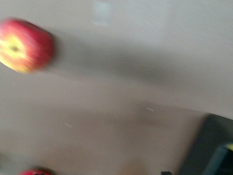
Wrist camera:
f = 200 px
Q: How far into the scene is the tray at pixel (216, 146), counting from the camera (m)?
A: 0.23 m
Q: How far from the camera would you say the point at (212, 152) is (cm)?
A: 23 cm
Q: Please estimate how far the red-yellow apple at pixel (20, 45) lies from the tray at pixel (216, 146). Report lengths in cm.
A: 27 cm
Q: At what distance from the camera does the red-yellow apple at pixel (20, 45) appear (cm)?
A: 25 cm
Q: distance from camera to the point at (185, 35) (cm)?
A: 27 cm
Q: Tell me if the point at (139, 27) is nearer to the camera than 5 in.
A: no
